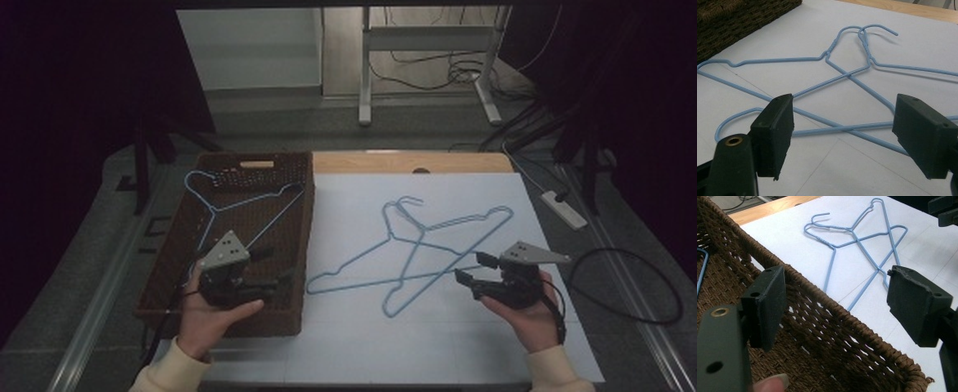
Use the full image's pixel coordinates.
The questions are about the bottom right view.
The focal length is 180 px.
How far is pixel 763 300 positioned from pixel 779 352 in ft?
0.560

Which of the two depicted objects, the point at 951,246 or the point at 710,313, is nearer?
the point at 710,313

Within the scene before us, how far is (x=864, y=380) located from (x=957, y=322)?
11.8cm

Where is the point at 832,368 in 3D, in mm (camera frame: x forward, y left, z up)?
(212, -5, -89)

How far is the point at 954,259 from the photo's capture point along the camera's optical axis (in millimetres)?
399

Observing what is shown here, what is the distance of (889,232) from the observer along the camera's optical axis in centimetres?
44.2

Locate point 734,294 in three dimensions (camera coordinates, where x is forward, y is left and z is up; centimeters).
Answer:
(27.7, 14.7, -0.1)

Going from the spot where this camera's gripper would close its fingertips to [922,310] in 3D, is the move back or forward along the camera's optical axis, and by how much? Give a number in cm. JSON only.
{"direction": "back", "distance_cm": 2.4}

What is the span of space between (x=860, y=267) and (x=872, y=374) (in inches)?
9.39

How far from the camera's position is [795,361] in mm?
223

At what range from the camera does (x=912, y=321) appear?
91 millimetres

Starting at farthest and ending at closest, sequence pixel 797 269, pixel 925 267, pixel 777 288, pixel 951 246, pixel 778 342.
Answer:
pixel 951 246 > pixel 925 267 > pixel 797 269 > pixel 778 342 > pixel 777 288

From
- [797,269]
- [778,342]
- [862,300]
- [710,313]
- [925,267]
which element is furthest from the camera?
[925,267]

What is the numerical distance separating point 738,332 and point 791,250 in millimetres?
323

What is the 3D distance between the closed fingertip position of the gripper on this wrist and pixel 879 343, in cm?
5.6

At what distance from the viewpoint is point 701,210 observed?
27.2cm

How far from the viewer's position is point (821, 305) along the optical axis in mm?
159

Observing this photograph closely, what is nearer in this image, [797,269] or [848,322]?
[848,322]

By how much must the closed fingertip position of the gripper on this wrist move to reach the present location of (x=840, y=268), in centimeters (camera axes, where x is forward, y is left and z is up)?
(23.9, -2.2, 4.6)

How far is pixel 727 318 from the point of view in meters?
0.069

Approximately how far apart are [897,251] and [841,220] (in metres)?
0.167

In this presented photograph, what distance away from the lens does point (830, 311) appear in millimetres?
152

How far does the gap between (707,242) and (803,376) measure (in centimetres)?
29.7

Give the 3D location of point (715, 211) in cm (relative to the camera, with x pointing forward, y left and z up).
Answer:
(22.8, 14.7, 10.8)

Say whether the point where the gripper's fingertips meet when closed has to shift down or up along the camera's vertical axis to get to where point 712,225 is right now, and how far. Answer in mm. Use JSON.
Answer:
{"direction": "up", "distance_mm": 101}

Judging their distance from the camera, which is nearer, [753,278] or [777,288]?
[777,288]

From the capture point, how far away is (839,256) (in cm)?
36.7
